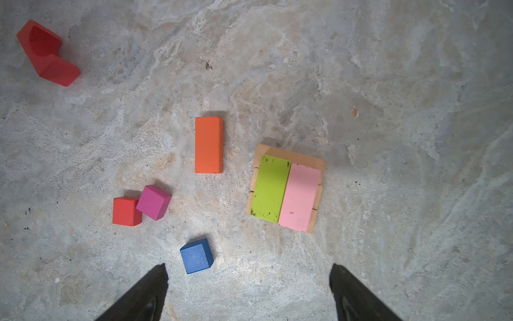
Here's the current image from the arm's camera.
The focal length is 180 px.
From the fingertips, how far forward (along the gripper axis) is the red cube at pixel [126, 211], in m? Roughly 0.12 m.
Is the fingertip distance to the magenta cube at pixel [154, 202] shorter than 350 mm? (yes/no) Yes.
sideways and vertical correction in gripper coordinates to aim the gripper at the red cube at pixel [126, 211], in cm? In the gripper's own frame, pointing the fingers straight at the red cube at pixel [126, 211] calls for a shift of 15 cm to the left and 5 cm down.
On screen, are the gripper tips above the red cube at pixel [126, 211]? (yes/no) No.
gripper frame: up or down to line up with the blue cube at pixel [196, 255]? In gripper coordinates, the vertical direction toward the blue cube at pixel [196, 255] is down.
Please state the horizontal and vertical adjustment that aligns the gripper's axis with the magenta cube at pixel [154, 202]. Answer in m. Move 0.11 m to the left and 0.04 m down.
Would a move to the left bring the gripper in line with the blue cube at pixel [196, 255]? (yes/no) Yes.
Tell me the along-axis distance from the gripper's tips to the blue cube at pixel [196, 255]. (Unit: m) 0.09 m along the approach axis.
